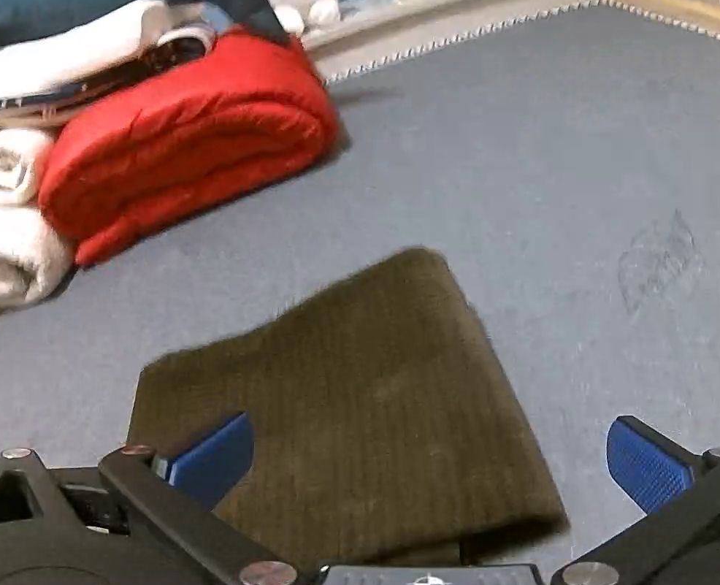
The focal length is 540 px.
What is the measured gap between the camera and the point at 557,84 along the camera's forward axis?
0.95m

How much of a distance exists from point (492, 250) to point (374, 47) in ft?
3.35

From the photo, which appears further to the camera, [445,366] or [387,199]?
[387,199]

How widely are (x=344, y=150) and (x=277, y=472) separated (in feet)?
2.45

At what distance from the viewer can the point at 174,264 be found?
90.8 centimetres

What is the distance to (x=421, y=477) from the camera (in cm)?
34.7

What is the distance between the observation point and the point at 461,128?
92.0cm

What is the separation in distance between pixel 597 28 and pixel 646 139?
0.68 meters

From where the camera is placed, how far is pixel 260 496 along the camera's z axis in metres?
0.38

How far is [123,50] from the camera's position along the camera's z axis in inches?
36.62

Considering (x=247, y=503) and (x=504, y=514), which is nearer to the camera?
(x=504, y=514)

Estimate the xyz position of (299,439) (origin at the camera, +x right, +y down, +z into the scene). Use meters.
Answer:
(-0.049, 0.112, 0.412)

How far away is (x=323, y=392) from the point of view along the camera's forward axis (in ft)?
1.42

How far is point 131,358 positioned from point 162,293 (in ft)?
0.48

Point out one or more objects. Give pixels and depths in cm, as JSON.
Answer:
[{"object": "grey mattress", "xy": [691, 180], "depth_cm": 57.5}]

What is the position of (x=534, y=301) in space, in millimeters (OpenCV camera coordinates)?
(171, 9, 519)

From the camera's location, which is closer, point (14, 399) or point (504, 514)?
point (504, 514)

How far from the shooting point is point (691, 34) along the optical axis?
3.178 feet
